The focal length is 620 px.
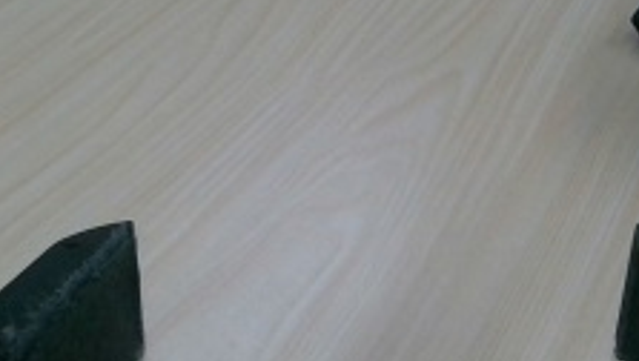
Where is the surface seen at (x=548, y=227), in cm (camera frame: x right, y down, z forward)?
(10.1, 2.1, 27.1)

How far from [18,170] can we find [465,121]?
0.705 ft

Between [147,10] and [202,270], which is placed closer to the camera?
[202,270]

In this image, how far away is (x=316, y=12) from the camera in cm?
36.6

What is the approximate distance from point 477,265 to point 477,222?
2.3 cm

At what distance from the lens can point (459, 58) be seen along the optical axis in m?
0.343

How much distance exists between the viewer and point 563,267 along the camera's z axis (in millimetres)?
259

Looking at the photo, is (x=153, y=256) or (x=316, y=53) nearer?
(x=153, y=256)

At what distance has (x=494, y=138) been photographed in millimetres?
305

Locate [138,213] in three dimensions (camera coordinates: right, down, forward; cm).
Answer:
(-7.9, 1.5, 27.4)

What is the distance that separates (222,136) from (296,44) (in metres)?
0.077

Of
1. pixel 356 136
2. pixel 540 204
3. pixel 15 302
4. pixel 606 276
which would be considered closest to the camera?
pixel 15 302

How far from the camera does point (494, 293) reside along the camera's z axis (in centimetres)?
25.0

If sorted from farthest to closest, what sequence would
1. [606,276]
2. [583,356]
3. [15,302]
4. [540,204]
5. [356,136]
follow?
[356,136]
[540,204]
[606,276]
[583,356]
[15,302]

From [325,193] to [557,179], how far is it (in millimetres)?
109

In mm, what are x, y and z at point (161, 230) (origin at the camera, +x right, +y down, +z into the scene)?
(-68, 22, 268)

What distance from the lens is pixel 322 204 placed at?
27.8cm

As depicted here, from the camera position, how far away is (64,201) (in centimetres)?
27.7

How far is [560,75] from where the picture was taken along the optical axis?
1.101 feet

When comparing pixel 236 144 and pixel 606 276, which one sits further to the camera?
pixel 236 144

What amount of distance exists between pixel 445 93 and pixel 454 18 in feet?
0.209

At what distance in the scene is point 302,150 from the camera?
0.298 m

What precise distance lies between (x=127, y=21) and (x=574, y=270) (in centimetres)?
27.1
